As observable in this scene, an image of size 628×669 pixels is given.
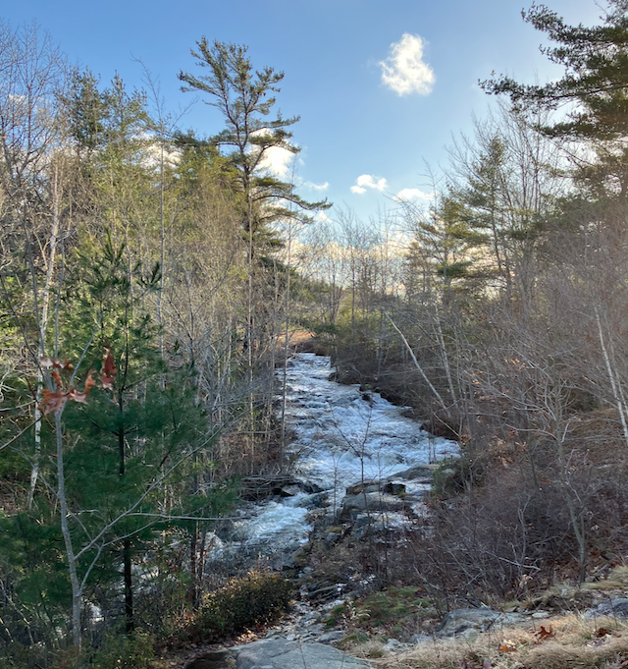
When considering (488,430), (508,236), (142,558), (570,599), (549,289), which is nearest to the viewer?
(570,599)

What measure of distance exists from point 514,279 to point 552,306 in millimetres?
3234

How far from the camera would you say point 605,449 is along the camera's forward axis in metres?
8.09

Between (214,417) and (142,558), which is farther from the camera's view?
(214,417)

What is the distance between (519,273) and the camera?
10.1 metres

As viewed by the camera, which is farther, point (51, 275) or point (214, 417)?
point (214, 417)

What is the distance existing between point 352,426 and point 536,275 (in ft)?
26.5

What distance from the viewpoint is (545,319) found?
888cm

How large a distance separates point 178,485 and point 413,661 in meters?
3.90

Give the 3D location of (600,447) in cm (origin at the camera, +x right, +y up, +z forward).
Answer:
(503, -198, 818)

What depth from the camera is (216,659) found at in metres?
5.08

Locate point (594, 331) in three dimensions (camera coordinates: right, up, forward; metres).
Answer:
(4.53, 0.05, 7.52)

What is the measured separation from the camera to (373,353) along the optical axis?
70.8 feet

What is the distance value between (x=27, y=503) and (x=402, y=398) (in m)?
14.1

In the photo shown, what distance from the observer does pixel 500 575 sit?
5281 millimetres

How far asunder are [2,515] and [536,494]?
6.62m

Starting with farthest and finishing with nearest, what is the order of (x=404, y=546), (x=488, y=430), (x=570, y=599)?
1. (x=488, y=430)
2. (x=404, y=546)
3. (x=570, y=599)

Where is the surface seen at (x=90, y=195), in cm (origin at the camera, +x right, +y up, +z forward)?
(-463, 289, 966)

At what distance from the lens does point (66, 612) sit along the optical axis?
4891mm

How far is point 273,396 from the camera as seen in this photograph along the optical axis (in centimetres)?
1445

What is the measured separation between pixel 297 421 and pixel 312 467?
9.19ft

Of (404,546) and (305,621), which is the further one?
(404,546)

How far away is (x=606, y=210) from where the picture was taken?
10711 millimetres
